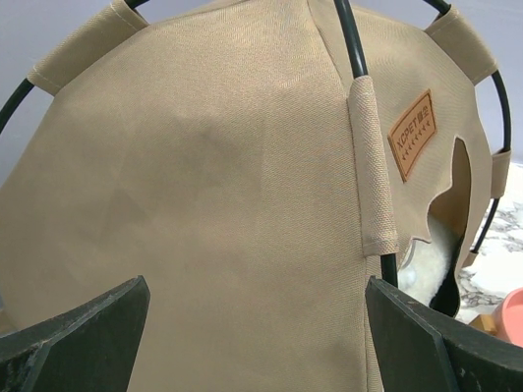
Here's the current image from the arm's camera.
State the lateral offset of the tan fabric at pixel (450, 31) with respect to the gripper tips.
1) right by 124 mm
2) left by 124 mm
1) right by 124 mm
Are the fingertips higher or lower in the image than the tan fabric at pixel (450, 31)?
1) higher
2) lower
2) lower
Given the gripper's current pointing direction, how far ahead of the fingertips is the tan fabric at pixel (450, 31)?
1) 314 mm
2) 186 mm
2) 186 mm
